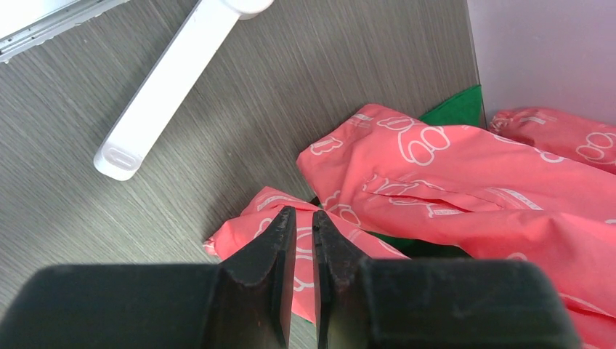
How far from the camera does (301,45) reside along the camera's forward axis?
307 millimetres

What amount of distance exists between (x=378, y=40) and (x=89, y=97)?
0.285 m

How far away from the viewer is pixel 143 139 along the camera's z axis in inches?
9.20

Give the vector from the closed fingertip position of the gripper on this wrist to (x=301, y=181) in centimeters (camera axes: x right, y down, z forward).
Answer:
(-0.5, -1.3, 20.1)

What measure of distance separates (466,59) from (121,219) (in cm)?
45.8

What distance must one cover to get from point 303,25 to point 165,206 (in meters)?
0.214

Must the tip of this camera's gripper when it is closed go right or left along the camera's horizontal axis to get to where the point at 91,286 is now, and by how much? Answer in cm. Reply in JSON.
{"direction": "left", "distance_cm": 2.0}

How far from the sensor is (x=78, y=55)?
0.225m

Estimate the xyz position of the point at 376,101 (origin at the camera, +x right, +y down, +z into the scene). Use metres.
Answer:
(0.082, -0.089, 0.372)

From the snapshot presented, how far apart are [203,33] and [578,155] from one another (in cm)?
42.1

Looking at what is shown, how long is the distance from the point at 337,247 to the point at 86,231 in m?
0.255

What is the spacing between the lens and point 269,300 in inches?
2.42

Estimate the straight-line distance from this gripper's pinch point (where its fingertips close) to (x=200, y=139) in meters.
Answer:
0.172

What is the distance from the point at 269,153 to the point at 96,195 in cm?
15.4

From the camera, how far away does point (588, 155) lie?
0.357 metres

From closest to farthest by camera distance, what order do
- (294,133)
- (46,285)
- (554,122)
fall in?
1. (46,285)
2. (294,133)
3. (554,122)

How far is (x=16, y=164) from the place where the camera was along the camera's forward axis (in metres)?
0.225

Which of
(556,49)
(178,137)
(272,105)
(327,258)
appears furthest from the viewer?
(556,49)

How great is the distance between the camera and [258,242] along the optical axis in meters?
0.099

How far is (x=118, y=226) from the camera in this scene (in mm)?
270

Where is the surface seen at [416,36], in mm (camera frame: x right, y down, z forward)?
(131, -168, 375)

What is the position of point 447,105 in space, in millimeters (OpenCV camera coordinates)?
(192, -97, 428)

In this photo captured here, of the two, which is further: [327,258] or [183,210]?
[183,210]

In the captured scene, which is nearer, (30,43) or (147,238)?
(30,43)

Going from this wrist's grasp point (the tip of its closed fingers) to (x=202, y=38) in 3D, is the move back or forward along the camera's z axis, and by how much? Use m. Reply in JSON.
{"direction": "forward", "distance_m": 0.080}

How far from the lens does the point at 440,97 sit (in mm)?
425

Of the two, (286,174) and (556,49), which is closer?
(286,174)
